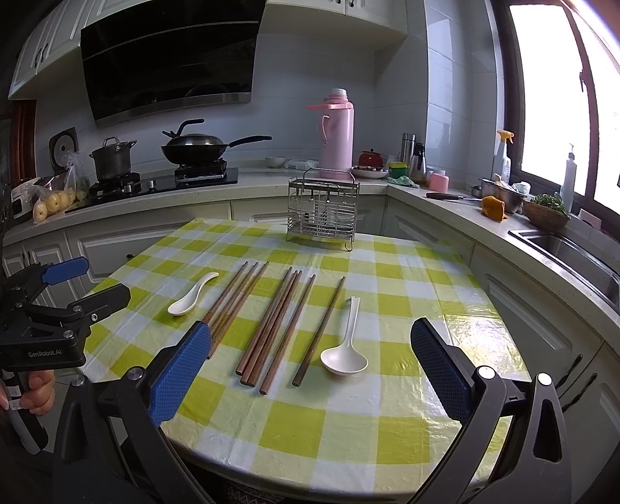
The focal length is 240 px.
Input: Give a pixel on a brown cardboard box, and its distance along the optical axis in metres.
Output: I don't see a brown cardboard box.
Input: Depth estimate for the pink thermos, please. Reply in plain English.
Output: The pink thermos lies at roughly 0.815 metres from the camera.
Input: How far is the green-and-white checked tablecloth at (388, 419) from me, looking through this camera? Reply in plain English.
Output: The depth of the green-and-white checked tablecloth at (388, 419) is 0.200 metres.
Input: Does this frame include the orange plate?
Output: No.
